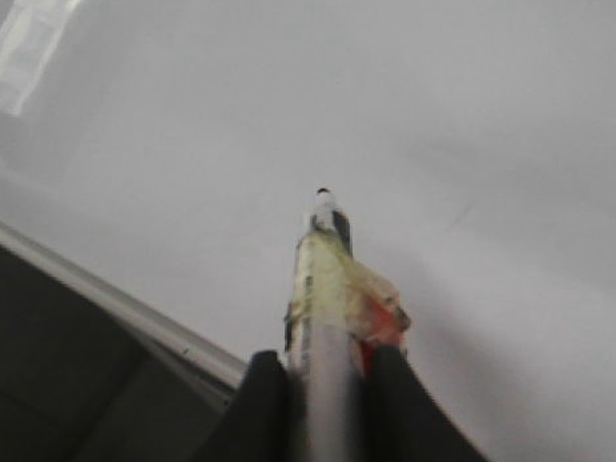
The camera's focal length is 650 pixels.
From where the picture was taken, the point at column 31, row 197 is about 46.4 centimetres away.
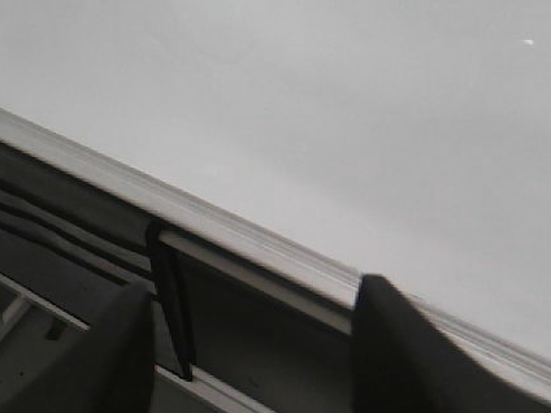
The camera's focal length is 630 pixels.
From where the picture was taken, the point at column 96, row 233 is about 52.7 centimetres away.
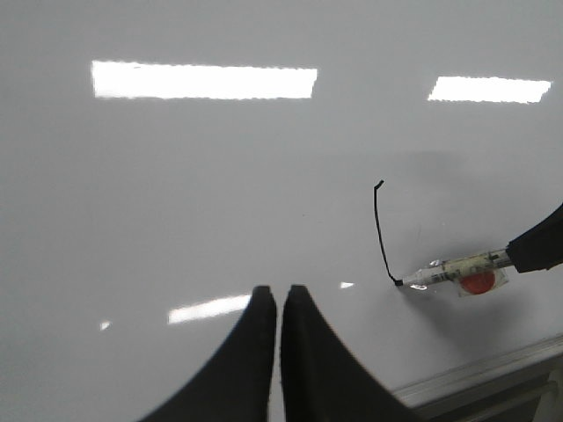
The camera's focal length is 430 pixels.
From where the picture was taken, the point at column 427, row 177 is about 44.8 centimetres away.
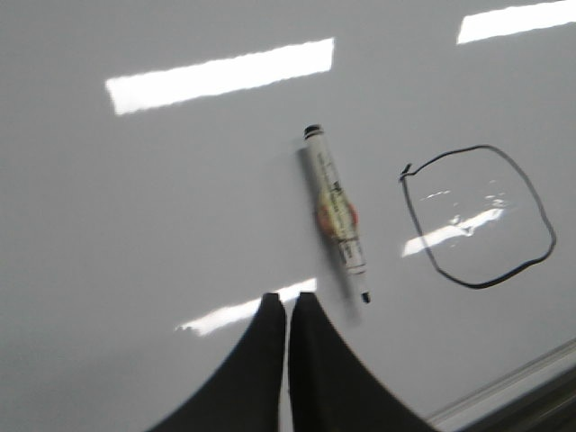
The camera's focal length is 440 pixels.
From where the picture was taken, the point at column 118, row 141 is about 30.7 centimetres away.
